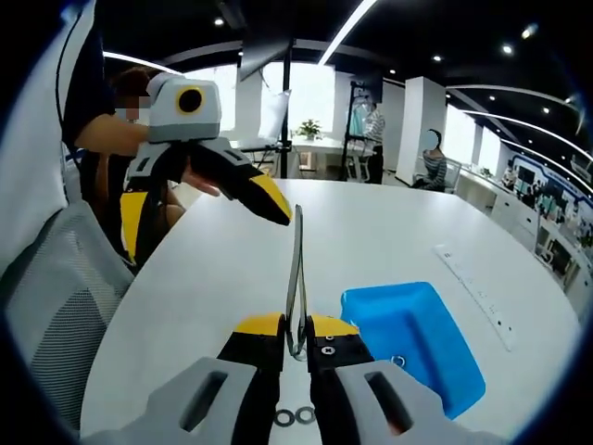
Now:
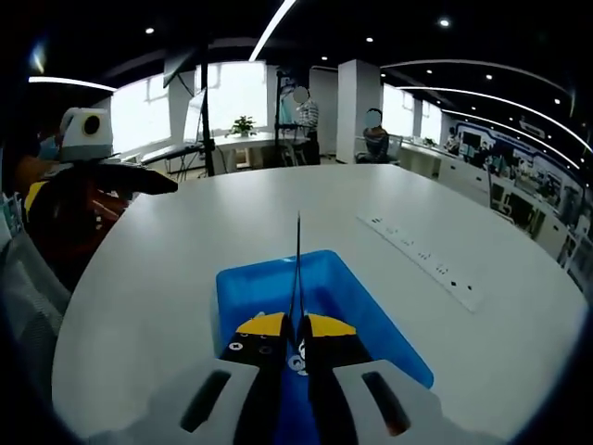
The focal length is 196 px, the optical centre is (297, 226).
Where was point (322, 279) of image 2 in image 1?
[416, 308]
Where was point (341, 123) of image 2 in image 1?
[405, 140]
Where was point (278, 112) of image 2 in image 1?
[349, 122]
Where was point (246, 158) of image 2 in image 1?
[307, 160]
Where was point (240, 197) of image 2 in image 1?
[325, 208]
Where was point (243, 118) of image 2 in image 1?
[310, 121]
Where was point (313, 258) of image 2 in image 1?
[413, 288]
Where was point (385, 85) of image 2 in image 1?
[449, 107]
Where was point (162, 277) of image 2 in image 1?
[255, 281]
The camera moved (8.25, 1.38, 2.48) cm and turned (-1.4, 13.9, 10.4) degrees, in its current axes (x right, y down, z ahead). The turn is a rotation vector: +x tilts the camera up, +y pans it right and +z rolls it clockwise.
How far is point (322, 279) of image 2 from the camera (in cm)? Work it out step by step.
Same point in image 1: (416, 308)
Lens distortion: too large to triangulate
Depth ~ 21.0 cm
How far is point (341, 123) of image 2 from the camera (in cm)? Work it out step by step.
Same point in image 1: (405, 140)
Lens distortion: too large to triangulate
Depth ~ 379.7 cm
